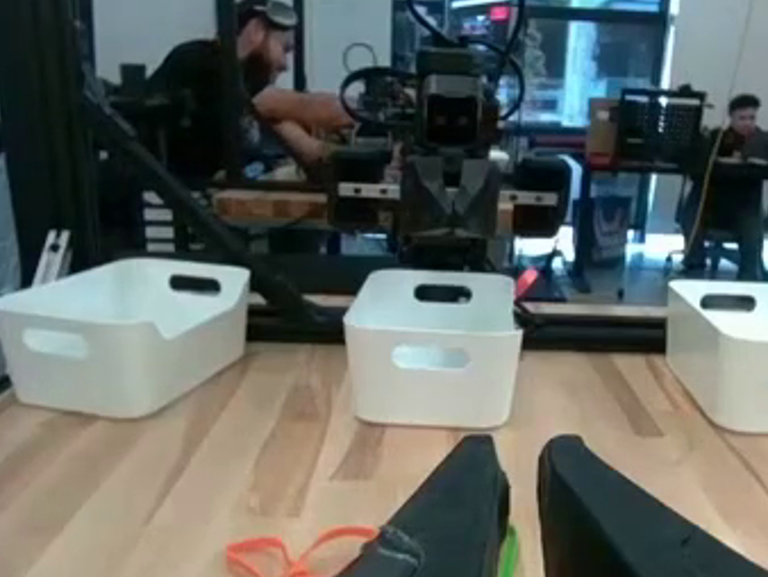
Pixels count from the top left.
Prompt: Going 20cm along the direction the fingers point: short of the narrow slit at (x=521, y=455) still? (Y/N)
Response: Y

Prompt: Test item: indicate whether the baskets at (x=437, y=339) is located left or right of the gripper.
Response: left

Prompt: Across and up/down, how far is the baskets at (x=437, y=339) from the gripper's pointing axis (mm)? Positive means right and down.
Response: -29, 125

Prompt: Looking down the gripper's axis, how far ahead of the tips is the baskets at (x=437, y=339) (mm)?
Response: 414

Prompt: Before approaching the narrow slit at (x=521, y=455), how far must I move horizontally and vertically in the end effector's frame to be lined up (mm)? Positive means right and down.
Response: 32, 204

